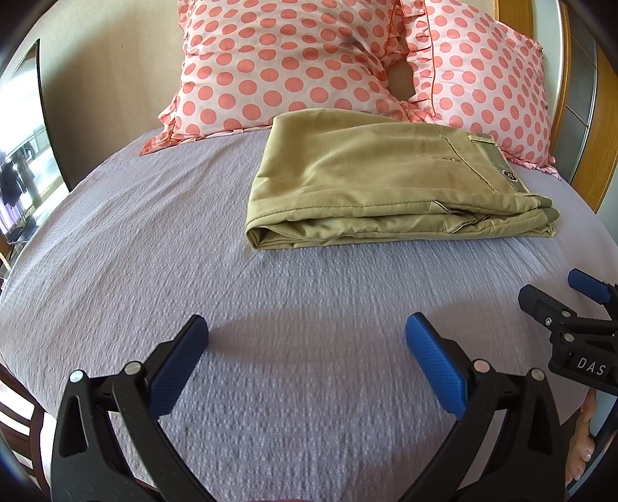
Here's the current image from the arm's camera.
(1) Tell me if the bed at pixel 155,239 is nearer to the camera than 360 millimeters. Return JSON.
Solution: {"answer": true}
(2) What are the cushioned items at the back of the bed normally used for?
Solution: resting the head
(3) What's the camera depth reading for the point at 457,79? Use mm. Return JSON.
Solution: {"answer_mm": 282}
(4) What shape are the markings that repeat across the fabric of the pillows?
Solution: dots
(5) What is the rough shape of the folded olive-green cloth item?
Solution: roughly rectangular
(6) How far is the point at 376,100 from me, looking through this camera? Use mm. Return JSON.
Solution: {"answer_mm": 321}
